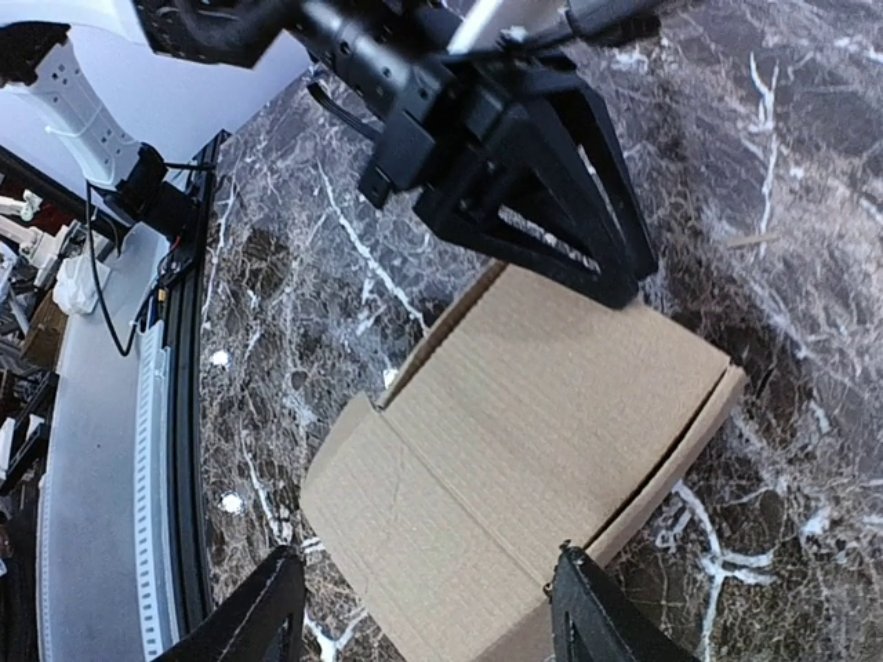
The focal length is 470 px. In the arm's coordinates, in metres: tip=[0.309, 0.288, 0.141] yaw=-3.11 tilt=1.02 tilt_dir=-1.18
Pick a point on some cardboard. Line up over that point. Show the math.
Cardboard: pixel (547, 414)
Spot straight below the gripper: (529, 563)
Error right in the image ~ 0.009 m
Error up in the image ~ 0.054 m
Image right, in the arm's axes = (cos(yaw), sin(yaw)) = (cos(-3.11), sin(-3.11)) = (-1.000, -0.032)
Image up, in the arm's axes = (-sin(yaw), cos(yaw)) = (0.032, -1.000)
Move = error right * image right + error up * image up = 0.009 * (-1.000, -0.032) + 0.054 * (0.032, -1.000) = (-0.007, -0.054) m
Target = tip + move = (0.309, 0.288) + (-0.007, -0.054) = (0.302, 0.234) m
Distance to move = sqrt((-0.007)**2 + (-0.054)**2) = 0.054 m
Lined up already (within 0.02 m)? 0.054 >= 0.02, so no
